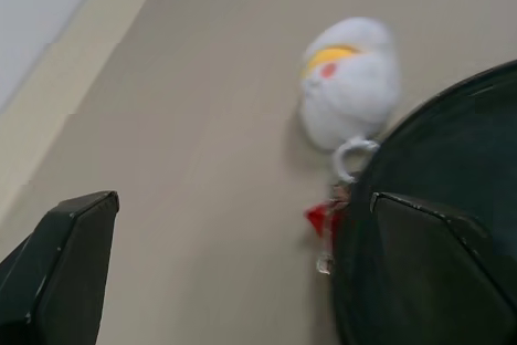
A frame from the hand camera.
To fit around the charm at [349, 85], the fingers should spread 2.0 in.
